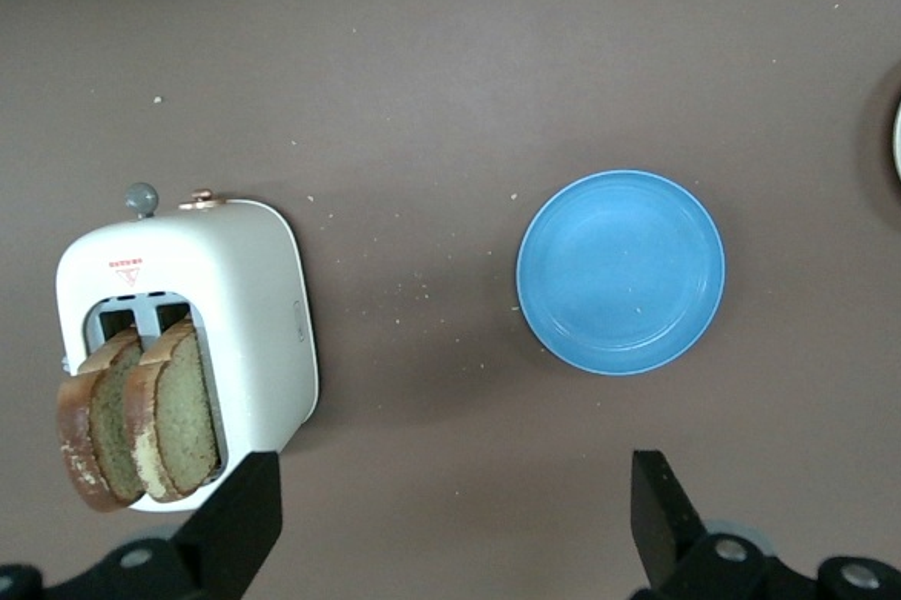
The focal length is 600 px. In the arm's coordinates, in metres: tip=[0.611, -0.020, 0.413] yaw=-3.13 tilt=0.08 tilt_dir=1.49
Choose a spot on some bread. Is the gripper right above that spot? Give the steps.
Bread: at (148, 416)
Spot straight below the gripper: (488, 230)
Error right in the image ≈ -0.208 m
Error up in the image ≈ -0.076 m
Image right, in the arm's axes = (cos(yaw), sin(yaw)) = (cos(-3.13), sin(-3.13)) = (-1.000, -0.012)
Image up, in the arm's axes = (-sin(yaw), cos(yaw)) = (0.012, -1.000)
Move = error right * image right + error up * image up = -0.208 * (-1.000, -0.012) + (-0.076) * (0.012, -1.000) = (0.207, 0.078) m
Target = tip + move = (0.611, -0.020) + (0.207, 0.078) = (0.818, 0.058) m
Distance to move = sqrt(0.207^2 + 0.078^2) = 0.221 m
Lined up (within 0.02 m)? 0.221 >= 0.02, so no
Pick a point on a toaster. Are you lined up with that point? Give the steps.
Toaster: at (246, 323)
Spot straight below the gripper: (488, 230)
Error right in the image ≈ -0.180 m
Error up in the image ≈ -0.043 m
Image right, in the arm's axes = (cos(yaw), sin(yaw)) = (cos(-3.13), sin(-3.13)) = (-1.000, -0.012)
Image up, in the arm's axes = (-sin(yaw), cos(yaw)) = (0.012, -1.000)
Move = error right * image right + error up * image up = -0.180 * (-1.000, -0.012) + (-0.043) * (0.012, -1.000) = (0.179, 0.045) m
Target = tip + move = (0.611, -0.020) + (0.179, 0.045) = (0.790, 0.025) m
Distance to move = sqrt(0.179^2 + 0.045^2) = 0.185 m
Lined up (within 0.02 m)? 0.185 >= 0.02, so no
